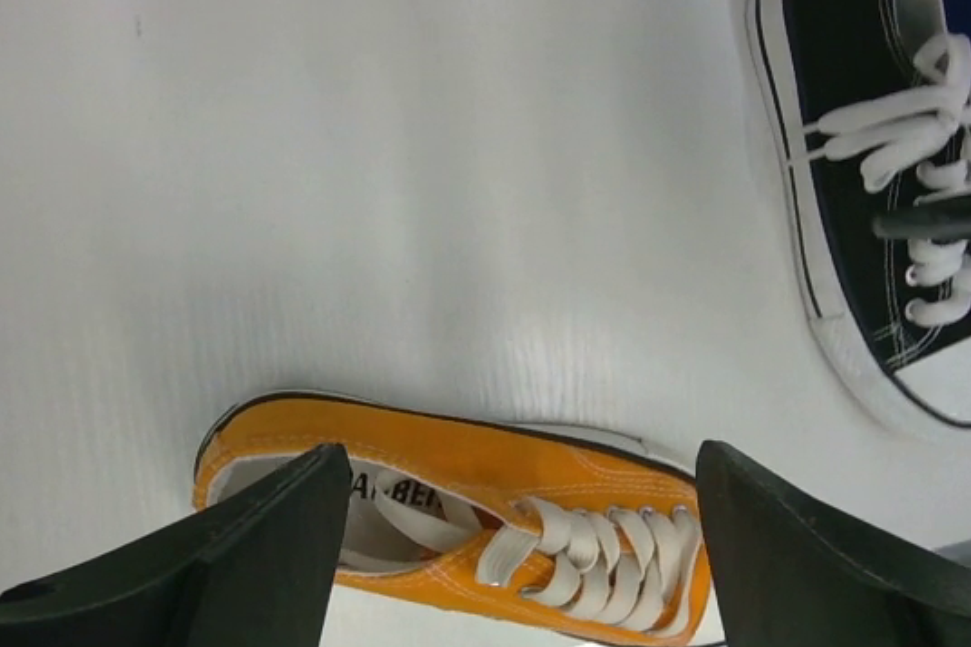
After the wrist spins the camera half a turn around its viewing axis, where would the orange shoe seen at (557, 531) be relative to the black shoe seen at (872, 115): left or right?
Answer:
Right
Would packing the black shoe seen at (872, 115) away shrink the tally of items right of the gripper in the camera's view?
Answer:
Yes
